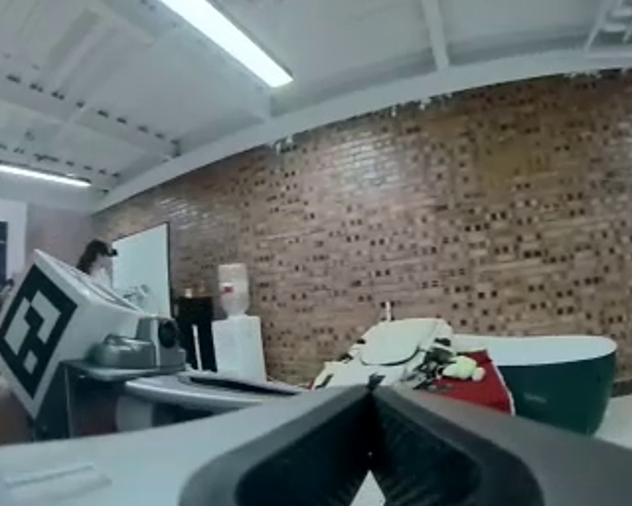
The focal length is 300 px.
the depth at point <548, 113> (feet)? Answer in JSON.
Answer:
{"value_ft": 5.3}
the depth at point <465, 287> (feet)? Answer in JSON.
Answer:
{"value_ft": 6.2}
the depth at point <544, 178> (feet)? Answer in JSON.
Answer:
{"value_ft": 5.4}
